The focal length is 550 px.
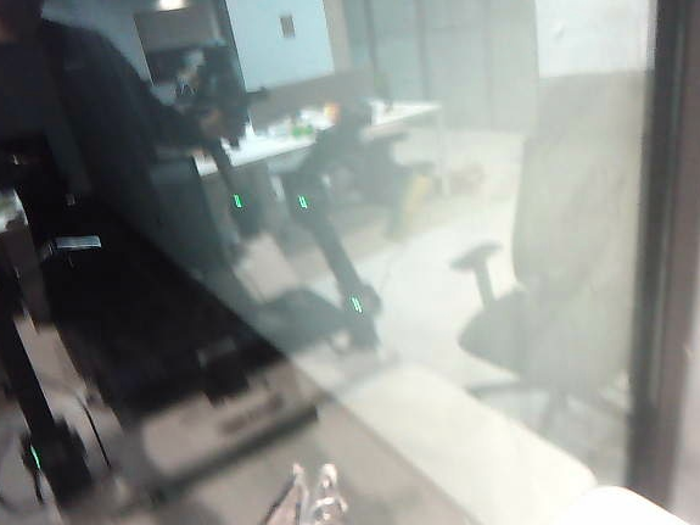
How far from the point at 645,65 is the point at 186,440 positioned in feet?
3.149

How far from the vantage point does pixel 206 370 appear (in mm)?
1113

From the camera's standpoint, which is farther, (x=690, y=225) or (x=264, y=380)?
(x=264, y=380)

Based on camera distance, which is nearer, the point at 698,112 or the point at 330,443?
the point at 698,112

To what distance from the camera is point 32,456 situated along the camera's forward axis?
2.883 ft

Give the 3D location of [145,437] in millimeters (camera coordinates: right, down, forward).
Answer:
(-394, 338, 1074)

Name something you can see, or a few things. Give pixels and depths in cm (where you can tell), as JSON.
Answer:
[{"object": "office chair", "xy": [538, 308]}, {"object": "glass", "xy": [426, 222]}, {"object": "dark frame bar", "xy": [671, 246], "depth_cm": 73.8}]

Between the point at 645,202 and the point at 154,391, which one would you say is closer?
the point at 645,202

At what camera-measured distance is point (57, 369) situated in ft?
4.332

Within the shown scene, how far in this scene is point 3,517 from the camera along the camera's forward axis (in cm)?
96.5

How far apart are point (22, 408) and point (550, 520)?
2.659 feet

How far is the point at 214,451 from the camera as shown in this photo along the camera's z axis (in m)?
1.012

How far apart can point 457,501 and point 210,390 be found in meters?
0.560

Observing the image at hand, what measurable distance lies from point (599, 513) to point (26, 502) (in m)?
0.937

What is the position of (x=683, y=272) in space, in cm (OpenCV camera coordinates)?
(44.8, 1.3, 73.5)

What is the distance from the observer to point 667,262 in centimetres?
75.1

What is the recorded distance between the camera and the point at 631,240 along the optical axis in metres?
0.768

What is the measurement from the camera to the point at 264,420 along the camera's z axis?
106.7 cm
